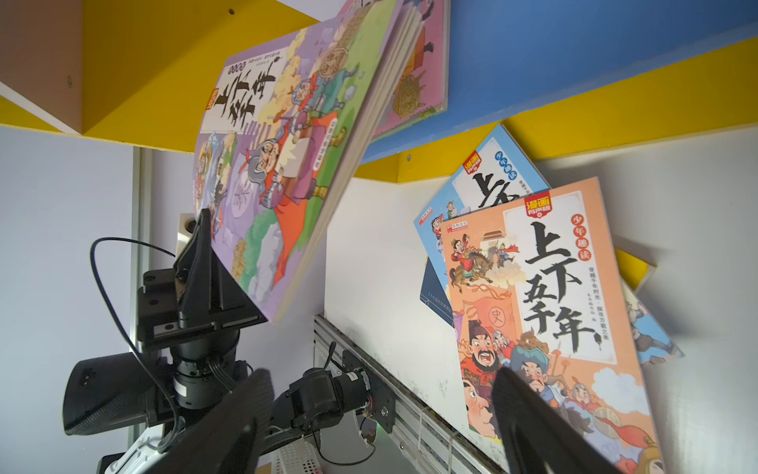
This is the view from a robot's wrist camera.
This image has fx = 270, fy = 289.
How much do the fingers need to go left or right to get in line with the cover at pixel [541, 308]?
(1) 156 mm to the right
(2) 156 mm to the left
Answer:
(1) 156 mm to the right
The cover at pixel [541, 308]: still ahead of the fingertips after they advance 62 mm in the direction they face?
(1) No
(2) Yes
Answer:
(2) Yes
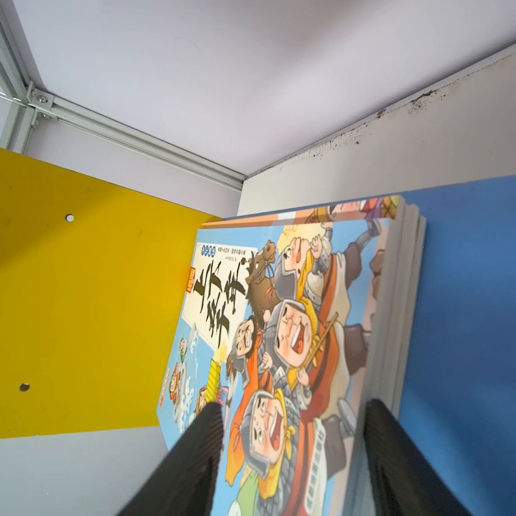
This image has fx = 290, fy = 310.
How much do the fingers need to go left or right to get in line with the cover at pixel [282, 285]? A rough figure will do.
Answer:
4 mm to the left
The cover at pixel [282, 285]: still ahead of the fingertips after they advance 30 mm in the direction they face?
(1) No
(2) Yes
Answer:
(2) Yes
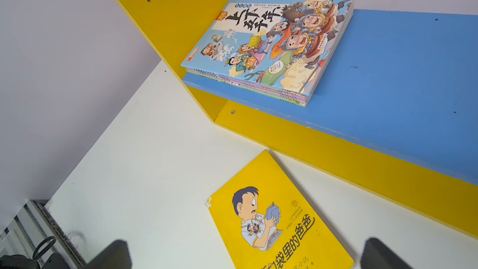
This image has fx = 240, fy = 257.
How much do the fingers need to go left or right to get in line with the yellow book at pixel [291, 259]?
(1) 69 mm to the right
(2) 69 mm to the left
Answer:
(1) 69 mm to the right
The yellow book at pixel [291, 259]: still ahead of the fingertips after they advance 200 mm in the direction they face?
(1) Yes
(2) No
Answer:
(2) No
